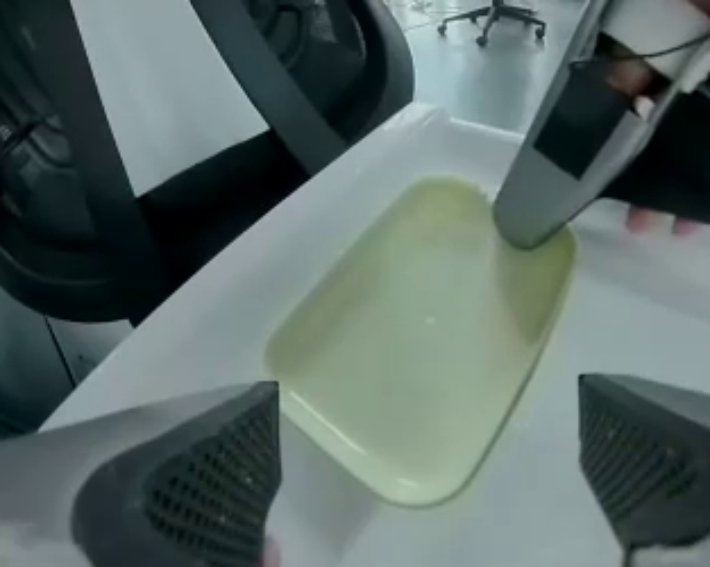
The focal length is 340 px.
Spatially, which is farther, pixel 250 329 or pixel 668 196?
pixel 250 329

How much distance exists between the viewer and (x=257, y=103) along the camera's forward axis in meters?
0.215

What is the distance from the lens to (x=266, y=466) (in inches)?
3.35

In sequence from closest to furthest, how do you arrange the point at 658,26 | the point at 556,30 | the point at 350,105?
the point at 658,26, the point at 350,105, the point at 556,30

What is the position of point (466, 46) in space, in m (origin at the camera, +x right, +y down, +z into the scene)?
(0.589, -1.321, 1.545)

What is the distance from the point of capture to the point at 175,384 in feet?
0.476

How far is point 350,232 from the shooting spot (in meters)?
0.160

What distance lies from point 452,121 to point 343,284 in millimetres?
122

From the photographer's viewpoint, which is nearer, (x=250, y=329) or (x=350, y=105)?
(x=250, y=329)

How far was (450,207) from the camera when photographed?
158mm

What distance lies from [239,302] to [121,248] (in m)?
0.150

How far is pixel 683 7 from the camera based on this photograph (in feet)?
0.131

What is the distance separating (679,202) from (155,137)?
27.8cm

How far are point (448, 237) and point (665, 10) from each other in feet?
0.395

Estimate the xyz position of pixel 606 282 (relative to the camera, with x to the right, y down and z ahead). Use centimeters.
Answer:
(10.7, 0.4, 12.4)

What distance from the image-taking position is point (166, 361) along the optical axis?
0.135m

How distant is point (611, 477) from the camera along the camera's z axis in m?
0.064

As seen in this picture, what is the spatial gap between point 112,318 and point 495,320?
0.311 m

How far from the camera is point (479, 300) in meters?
0.136

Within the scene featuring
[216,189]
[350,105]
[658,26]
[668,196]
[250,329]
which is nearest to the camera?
[658,26]

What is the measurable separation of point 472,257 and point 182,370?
13.0 centimetres

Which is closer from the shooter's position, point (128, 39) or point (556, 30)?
point (128, 39)

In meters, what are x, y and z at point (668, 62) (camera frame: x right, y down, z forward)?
(0.075, -0.051, 0.050)
